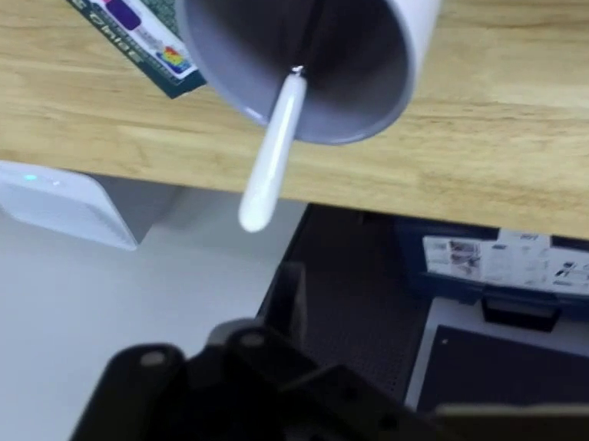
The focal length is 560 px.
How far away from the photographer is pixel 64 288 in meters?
1.30

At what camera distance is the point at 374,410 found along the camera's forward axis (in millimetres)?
87

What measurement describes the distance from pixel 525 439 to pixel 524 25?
0.835 feet

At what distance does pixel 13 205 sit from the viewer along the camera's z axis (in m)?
1.28

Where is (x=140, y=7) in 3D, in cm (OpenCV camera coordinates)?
(-8.7, -12.3, 33.6)

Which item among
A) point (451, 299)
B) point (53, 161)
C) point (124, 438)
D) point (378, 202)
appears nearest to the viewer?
point (124, 438)

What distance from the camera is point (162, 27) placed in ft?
1.12

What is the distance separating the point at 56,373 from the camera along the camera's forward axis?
1.19 meters

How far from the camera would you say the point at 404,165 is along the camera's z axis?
40.5cm

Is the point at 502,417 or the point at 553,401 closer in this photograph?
the point at 502,417

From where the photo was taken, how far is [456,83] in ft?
1.08

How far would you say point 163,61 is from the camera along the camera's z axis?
0.37 meters

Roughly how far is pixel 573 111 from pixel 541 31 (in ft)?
0.19

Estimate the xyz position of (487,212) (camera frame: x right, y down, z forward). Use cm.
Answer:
(14.4, -0.6, 40.9)

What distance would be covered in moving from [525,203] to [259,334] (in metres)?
0.32

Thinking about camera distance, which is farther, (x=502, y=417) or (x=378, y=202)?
(x=378, y=202)

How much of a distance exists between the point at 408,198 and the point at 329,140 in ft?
0.77

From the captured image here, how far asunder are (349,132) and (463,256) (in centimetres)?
68.0

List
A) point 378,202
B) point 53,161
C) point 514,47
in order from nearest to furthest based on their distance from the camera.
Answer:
point 514,47, point 378,202, point 53,161

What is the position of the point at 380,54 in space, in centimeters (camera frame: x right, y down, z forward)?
(3.5, -6.7, 22.6)

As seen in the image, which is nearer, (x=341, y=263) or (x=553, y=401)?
(x=553, y=401)

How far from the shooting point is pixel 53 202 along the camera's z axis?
3.899 ft

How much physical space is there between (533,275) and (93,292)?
3.006ft
